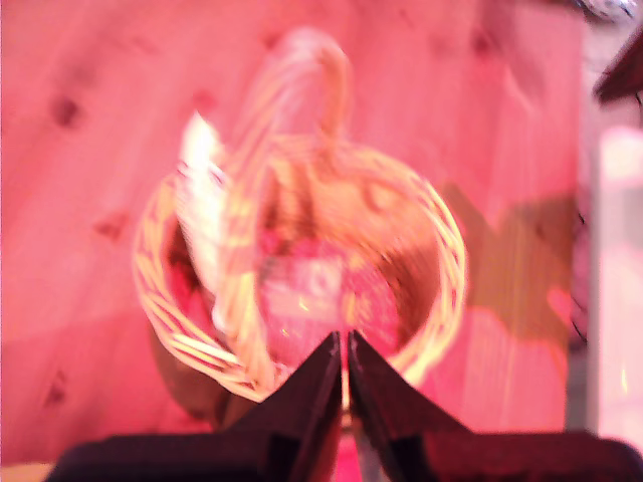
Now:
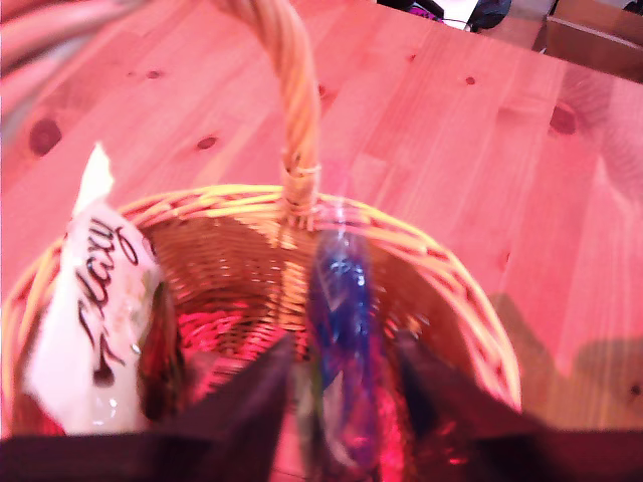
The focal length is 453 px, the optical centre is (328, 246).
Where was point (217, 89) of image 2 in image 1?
[195, 47]
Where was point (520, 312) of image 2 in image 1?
[460, 192]
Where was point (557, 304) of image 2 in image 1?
[484, 183]
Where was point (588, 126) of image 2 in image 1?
[496, 41]
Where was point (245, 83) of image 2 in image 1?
[218, 38]
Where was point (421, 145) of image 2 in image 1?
[372, 74]
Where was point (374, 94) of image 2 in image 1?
[327, 35]
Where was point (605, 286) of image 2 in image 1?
[515, 165]
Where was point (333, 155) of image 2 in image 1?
[305, 92]
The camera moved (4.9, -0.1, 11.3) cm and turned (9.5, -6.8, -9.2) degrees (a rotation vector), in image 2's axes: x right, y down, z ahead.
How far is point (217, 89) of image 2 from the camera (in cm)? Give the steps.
In image 1: (195, 47)
Lens distortion: small
Without the rotation = (195, 47) rotated by (-9.5, 6.8, 9.2) degrees = (282, 122)
Disparity in x = 282 − 217 = 65 px
Pixels from centre = 282 − 328 = -46 px
Depth = (focal length × move right − pixels from centre × move ahead) / disparity = (453 × 4.9 − (-46) × 11.3) / 65 = (2219.7 − (-519.8)) / 65 = 2739.5 / 65 = 42.1 cm
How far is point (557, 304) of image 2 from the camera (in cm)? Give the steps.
In image 1: (484, 183)
Lens distortion: small
Without the rotation = (484, 183) rotated by (-9.5, 6.8, 9.2) degrees = (548, 288)
Disparity in y = 288 − 304 = -16 px
Pixels from centre = 288 − 246 = 42 px
Depth = (focal length × move down − pixels from centre × move ahead) / disparity = (453 × (-0.1) − 42 × 11.3) / (-16) = (-45.3 − 474.6) / (-16) = -519.9 / (-16) = 32.5 cm
